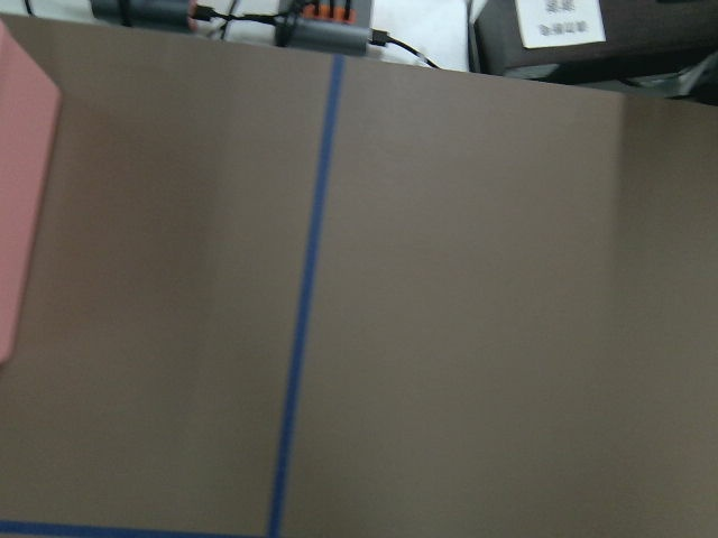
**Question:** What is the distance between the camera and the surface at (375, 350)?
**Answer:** Roughly 42.9 cm.

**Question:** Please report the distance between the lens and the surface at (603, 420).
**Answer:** Looks like 44.7 cm.

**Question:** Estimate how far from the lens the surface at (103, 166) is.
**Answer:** Roughly 41.1 cm.

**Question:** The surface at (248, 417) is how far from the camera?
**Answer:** Somewhere near 41.9 cm.

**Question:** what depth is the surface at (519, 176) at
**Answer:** The depth is 44.3 cm.

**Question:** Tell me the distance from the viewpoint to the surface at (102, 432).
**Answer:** About 40.8 cm.

